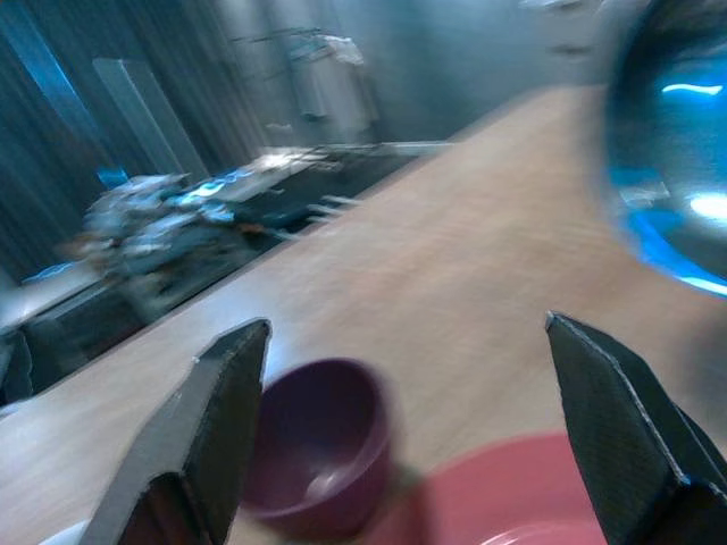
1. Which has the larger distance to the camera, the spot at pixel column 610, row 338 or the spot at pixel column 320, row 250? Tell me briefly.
That would be the spot at pixel column 320, row 250.
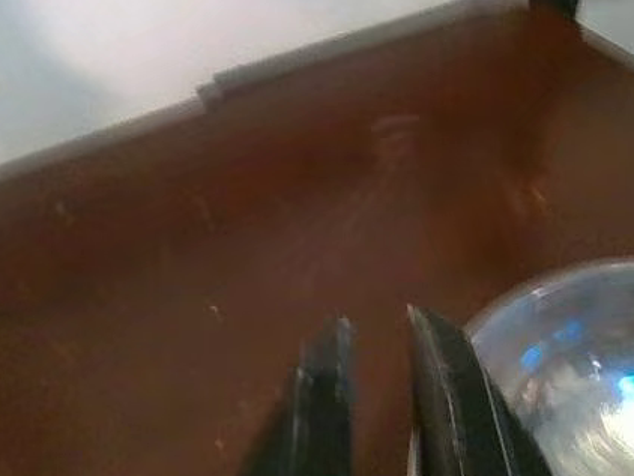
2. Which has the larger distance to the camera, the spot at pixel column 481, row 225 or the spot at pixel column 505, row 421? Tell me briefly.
That would be the spot at pixel column 481, row 225.
